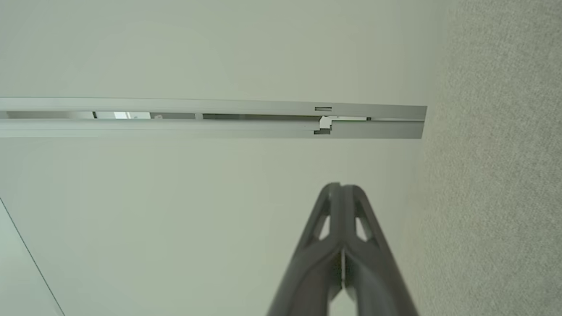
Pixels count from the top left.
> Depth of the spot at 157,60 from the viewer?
53.2 cm
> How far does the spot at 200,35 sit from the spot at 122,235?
41.6 cm
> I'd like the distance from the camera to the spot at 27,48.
54.9 cm
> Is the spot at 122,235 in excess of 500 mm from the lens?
yes
